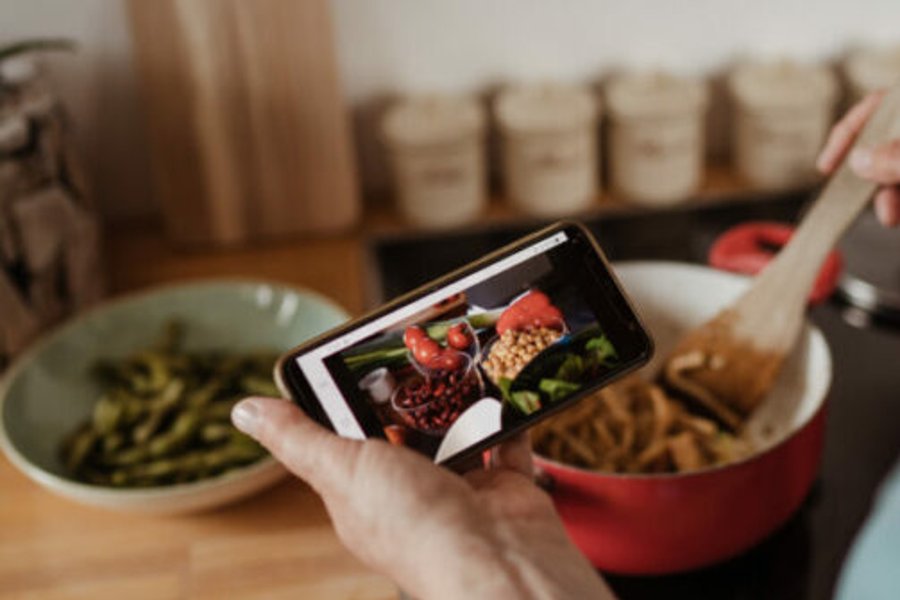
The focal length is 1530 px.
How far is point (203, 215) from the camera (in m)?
1.133
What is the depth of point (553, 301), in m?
0.806
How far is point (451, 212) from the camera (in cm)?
115.1
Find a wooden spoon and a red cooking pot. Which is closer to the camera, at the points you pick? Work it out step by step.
Wooden spoon: at (789, 278), depth ≈ 91.8 cm
Red cooking pot: at (714, 491), depth ≈ 81.2 cm
Compare the depths: 81.2 < 91.8
Closer to the camera: red cooking pot
